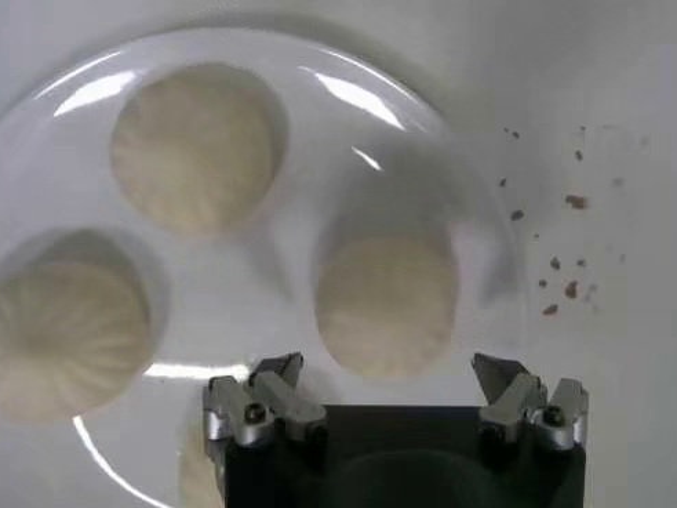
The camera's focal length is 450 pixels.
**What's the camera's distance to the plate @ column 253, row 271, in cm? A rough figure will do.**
The depth of the plate @ column 253, row 271 is 26 cm.

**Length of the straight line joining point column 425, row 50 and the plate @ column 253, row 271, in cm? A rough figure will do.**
The straight-line distance between point column 425, row 50 and the plate @ column 253, row 271 is 17 cm.

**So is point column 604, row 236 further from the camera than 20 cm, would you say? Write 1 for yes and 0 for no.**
1

